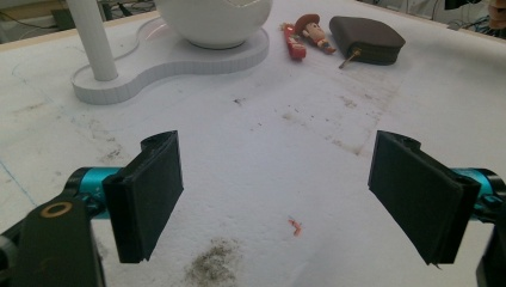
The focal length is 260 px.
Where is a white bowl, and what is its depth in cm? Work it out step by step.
Location: (215, 23)
Endpoints: (168, 24), (261, 24)
Size in the image = 261 - 168 = 93 px
True size ~ 10.2 cm
Distance = focal length * true size / size in the image = 260 * 10.2 / 93 = 28.5 cm
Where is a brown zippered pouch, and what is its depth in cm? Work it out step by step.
Location: (365, 38)
Endpoints: (333, 35), (402, 46)
Size in the image = sqrt((402 - 333)**2 + (46 - 35)**2) = 70 px
True size ~ 9.3 cm
Distance = focal length * true size / size in the image = 260 * 9.3 / 70 = 34.5 cm
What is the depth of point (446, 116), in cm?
27.3
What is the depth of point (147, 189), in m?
0.07
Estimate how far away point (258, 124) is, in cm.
23.1
